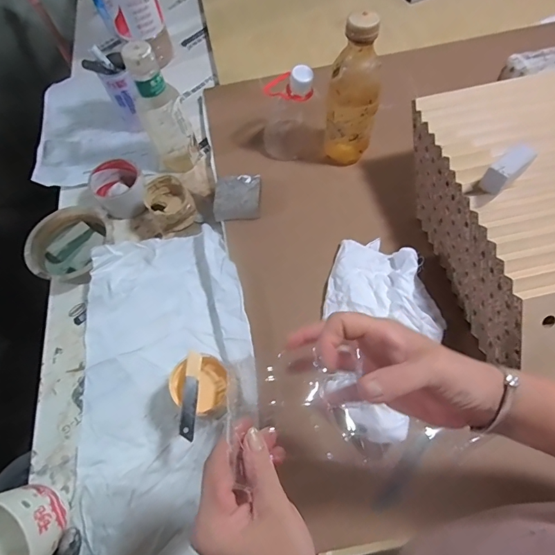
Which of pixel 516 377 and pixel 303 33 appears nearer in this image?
pixel 516 377

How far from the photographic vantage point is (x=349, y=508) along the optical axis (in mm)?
448

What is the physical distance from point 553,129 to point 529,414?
1.278ft

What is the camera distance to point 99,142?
28.95 inches

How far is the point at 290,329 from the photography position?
1.696 feet

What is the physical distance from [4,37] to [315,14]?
99.0 cm

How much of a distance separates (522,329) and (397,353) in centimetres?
20.1

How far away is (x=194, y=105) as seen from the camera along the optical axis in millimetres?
777

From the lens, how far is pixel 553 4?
0.869 m

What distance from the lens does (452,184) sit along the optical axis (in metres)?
0.473

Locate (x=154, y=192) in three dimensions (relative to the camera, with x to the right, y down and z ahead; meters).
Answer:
(-0.186, -0.129, 0.600)

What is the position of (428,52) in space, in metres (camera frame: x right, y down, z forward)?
(0.283, -0.423, 0.744)

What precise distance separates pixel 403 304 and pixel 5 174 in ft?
5.489

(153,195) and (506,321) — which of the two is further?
(153,195)

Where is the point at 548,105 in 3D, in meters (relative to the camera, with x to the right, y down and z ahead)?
(0.347, -0.220, 0.503)

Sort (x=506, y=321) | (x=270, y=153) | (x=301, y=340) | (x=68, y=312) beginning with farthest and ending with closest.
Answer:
(x=270, y=153), (x=68, y=312), (x=506, y=321), (x=301, y=340)

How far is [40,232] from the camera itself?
1.998 feet

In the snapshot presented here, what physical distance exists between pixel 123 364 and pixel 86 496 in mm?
158

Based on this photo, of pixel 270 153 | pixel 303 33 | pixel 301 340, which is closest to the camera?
pixel 301 340

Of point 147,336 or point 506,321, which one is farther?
point 147,336

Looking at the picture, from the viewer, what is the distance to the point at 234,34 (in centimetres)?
82.3

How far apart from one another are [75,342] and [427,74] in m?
0.771

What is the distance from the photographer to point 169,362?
536 millimetres
